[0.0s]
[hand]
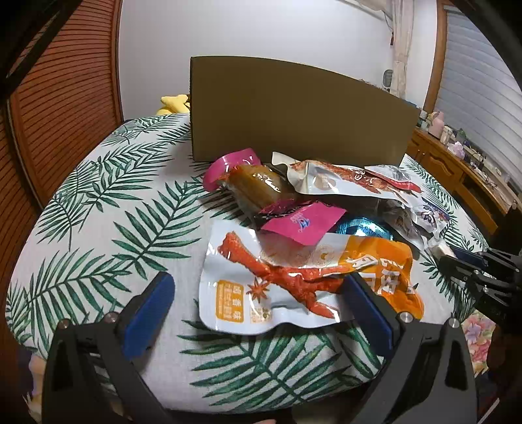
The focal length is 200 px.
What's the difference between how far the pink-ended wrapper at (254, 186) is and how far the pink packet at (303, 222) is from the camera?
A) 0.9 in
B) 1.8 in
A) 0.9 in
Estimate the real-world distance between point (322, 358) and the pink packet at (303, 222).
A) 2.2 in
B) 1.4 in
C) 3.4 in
C) 3.4 in
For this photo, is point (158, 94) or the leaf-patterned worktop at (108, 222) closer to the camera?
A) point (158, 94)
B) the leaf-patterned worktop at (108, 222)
B) the leaf-patterned worktop at (108, 222)
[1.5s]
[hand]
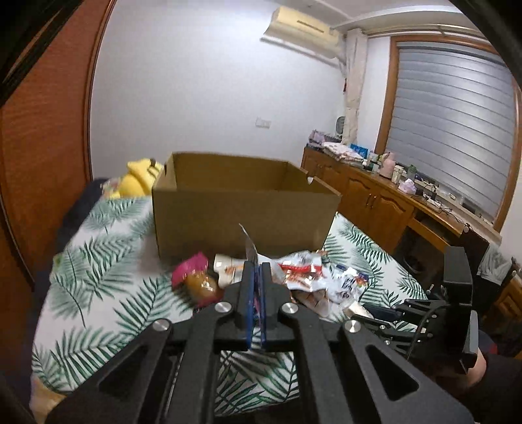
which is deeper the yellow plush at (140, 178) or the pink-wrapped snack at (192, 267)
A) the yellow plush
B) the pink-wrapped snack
A) the yellow plush
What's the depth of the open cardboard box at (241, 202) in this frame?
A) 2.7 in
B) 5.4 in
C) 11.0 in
C) 11.0 in
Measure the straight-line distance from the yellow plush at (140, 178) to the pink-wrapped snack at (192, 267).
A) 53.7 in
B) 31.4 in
B) 31.4 in
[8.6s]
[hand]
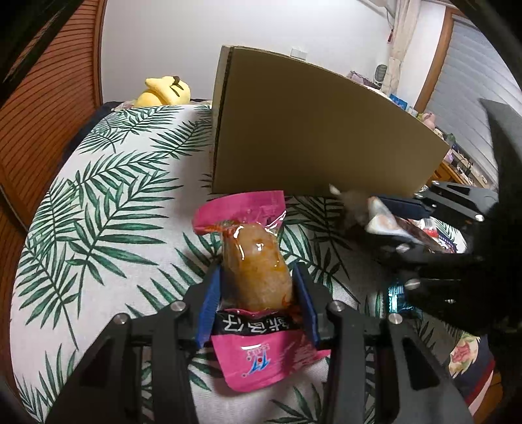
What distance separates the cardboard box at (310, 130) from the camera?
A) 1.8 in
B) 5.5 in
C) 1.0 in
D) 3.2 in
B) 5.5 in
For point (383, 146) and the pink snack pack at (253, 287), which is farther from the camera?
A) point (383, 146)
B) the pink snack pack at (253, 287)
A) point (383, 146)
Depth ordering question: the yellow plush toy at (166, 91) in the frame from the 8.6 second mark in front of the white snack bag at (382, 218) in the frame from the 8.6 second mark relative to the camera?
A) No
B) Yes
A) No
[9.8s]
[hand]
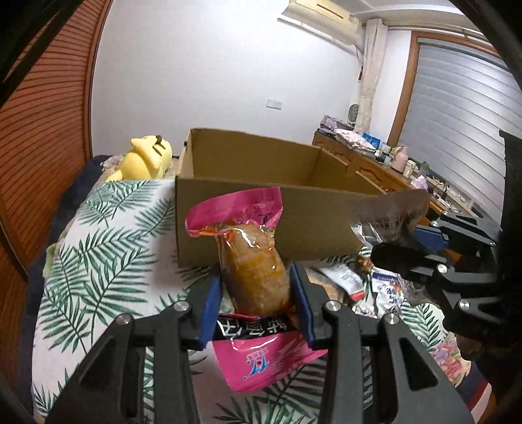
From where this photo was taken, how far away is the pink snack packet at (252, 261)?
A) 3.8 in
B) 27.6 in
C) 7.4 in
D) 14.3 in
A) 3.8 in
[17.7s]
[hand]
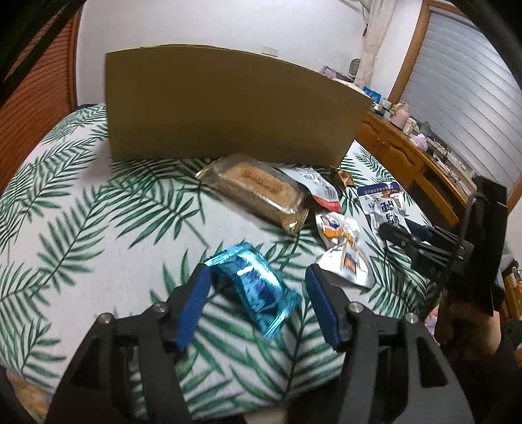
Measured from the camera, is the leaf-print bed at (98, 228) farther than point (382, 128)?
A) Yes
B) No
B) No
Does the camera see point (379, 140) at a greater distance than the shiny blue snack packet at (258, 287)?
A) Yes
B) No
A) Yes
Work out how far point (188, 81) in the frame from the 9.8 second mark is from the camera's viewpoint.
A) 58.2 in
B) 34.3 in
A) 58.2 in
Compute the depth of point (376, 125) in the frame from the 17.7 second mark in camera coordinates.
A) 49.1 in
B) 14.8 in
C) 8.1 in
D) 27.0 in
A) 49.1 in
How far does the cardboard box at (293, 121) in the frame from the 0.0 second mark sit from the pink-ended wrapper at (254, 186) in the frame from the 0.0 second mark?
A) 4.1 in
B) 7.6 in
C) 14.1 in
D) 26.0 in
A) 4.1 in
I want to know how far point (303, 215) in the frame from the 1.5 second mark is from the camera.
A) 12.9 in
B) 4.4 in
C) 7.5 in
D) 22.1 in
A) 12.9 in
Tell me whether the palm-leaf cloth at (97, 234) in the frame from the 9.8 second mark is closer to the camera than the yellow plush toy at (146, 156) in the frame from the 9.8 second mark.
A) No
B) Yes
B) Yes
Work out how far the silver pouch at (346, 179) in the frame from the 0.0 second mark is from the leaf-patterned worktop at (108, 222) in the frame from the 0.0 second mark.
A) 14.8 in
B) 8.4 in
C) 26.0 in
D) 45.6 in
B) 8.4 in
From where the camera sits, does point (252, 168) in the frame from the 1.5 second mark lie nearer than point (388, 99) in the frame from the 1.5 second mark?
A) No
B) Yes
B) Yes
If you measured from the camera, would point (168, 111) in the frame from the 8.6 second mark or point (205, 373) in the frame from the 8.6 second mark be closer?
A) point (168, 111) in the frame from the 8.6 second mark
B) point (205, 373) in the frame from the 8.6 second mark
B) point (205, 373) in the frame from the 8.6 second mark
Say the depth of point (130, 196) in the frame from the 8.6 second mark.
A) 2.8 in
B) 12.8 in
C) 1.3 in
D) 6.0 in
D) 6.0 in
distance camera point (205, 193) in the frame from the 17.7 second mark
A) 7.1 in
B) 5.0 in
A) 7.1 in
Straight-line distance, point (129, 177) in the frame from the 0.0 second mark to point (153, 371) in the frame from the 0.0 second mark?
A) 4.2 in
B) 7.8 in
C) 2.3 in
B) 7.8 in
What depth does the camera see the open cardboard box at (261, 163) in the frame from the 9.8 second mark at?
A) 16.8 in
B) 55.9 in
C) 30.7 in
A) 16.8 in
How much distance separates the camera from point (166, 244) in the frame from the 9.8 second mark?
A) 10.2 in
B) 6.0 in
A) 10.2 in
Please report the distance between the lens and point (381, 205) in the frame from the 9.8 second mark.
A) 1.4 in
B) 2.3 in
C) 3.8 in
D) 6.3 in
C) 3.8 in
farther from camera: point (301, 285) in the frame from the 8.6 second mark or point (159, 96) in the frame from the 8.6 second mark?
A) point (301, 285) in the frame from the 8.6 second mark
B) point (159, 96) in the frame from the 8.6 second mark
B) point (159, 96) in the frame from the 8.6 second mark
